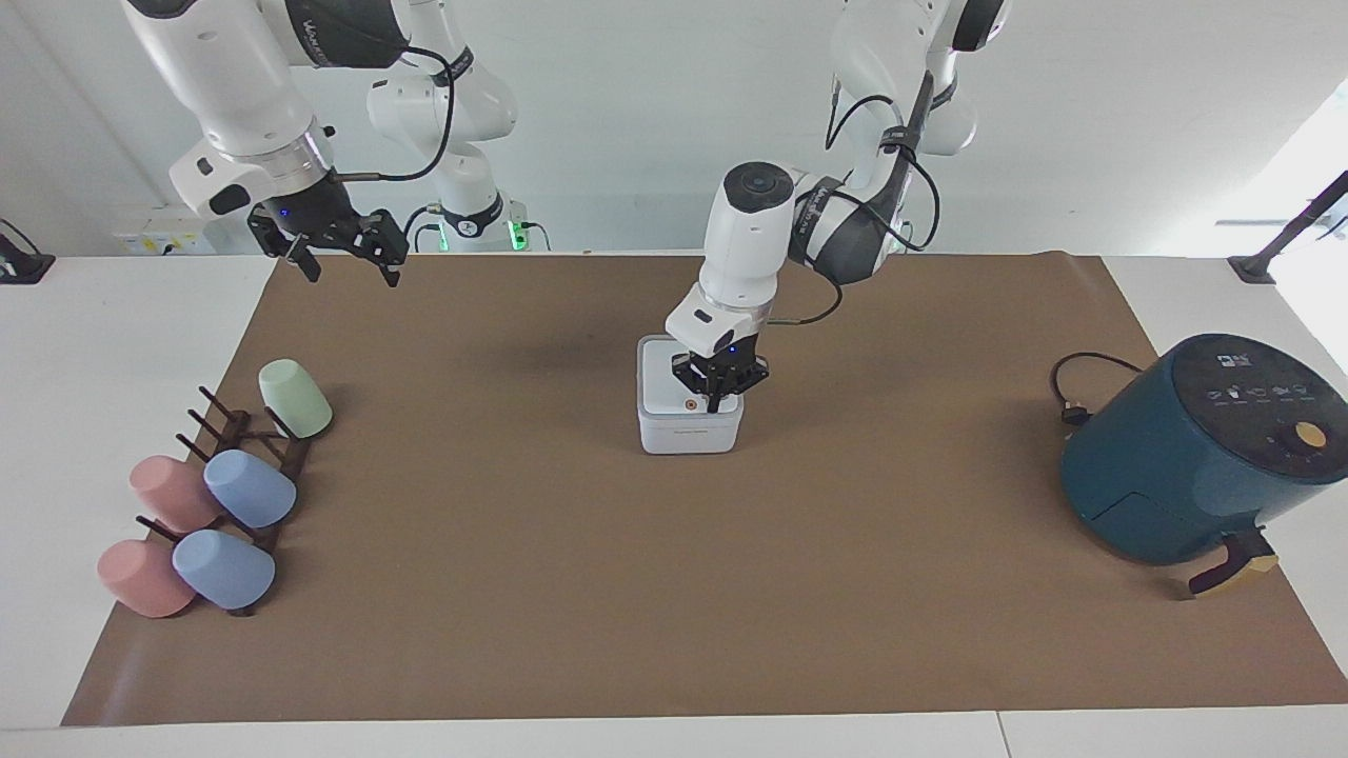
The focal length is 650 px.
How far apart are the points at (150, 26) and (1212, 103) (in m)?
2.277
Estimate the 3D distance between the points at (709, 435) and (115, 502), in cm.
85.7
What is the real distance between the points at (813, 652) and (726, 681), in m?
0.120
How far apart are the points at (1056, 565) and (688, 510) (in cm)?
52.1
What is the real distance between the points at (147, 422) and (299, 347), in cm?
23.8
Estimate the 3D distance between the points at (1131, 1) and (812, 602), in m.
1.600
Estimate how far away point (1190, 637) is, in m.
0.855
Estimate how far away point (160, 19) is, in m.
0.448
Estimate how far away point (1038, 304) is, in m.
1.193
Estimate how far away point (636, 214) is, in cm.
195.6
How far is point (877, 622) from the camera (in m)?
0.856
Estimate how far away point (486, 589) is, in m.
0.869
